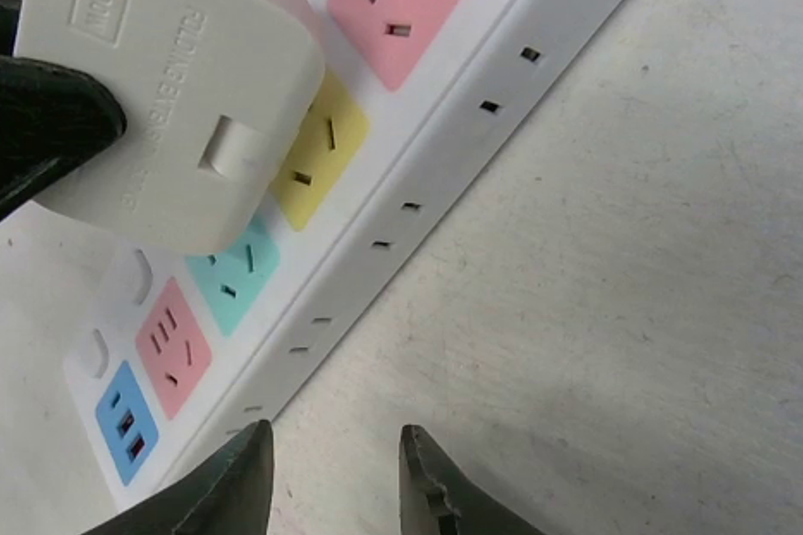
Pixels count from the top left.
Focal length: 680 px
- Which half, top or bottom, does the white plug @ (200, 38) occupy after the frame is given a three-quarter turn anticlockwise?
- top
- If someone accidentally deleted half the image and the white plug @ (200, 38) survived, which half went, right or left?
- right
